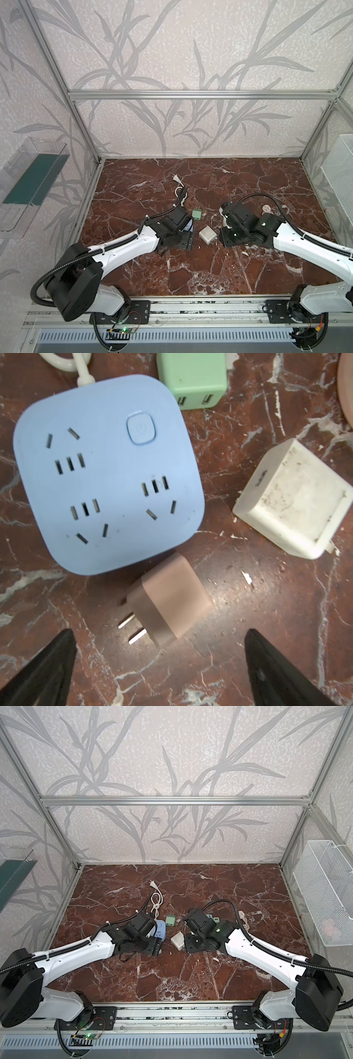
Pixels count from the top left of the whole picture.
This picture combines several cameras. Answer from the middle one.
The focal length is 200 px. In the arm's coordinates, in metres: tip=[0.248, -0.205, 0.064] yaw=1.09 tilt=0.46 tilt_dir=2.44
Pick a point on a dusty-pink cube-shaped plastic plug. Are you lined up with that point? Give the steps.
Dusty-pink cube-shaped plastic plug: pixel (170, 597)
Where the gripper would land: (154, 613)
Offset right in the image ≈ 0.010 m
Offset up in the image ≈ 0.009 m
Image right, in the arm's axes = (cos(yaw), sin(yaw)) = (cos(1.09), sin(1.09)) = (0.462, 0.887)
Image up, in the arm's axes = (-sin(yaw), cos(yaw)) = (-0.887, 0.462)
Move = offset right × image right + offset up × image up = 0.010 × (0.462, 0.887) + 0.009 × (-0.887, 0.462) = (-0.003, 0.013) m
Target = tip + move = (0.248, -0.205) + (-0.003, 0.013) = (0.245, -0.192) m
Length of the move = √((-0.003)² + 0.013²) = 0.013 m
Lined up (within 0.02 m)? 0.013 < 0.02, so yes
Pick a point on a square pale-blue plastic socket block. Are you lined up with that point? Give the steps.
Square pale-blue plastic socket block: pixel (106, 474)
Where the gripper would land: (154, 613)
Offset right in the image ≈ -0.028 m
Offset up in the image ≈ 0.079 m
Image right, in the arm's axes = (cos(yaw), sin(yaw)) = (cos(1.09), sin(1.09)) = (0.462, 0.887)
Image up, in the arm's axes = (-sin(yaw), cos(yaw)) = (-0.887, 0.462)
Move = offset right × image right + offset up × image up = -0.028 × (0.462, 0.887) + 0.079 × (-0.887, 0.462) = (-0.083, 0.012) m
Target = tip + move = (0.248, -0.205) + (-0.083, 0.012) = (0.165, -0.193) m
Length of the move = √((-0.083)² + 0.012²) = 0.084 m
Lined up (within 0.02 m)? 0.084 ≥ 0.02, so no
